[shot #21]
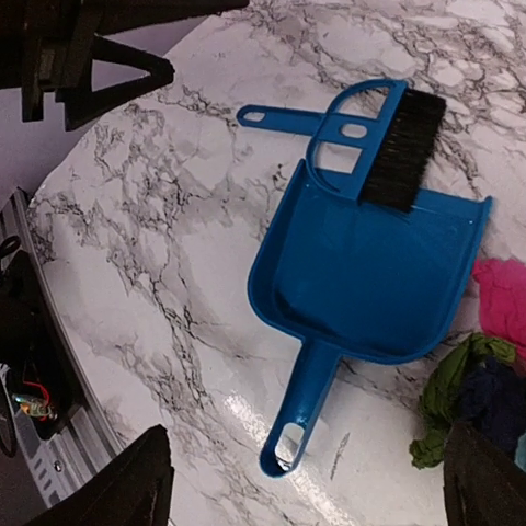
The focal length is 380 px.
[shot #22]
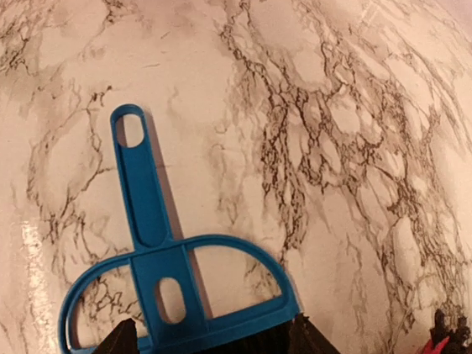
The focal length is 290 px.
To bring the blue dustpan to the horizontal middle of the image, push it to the right.
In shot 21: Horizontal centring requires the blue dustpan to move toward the left.
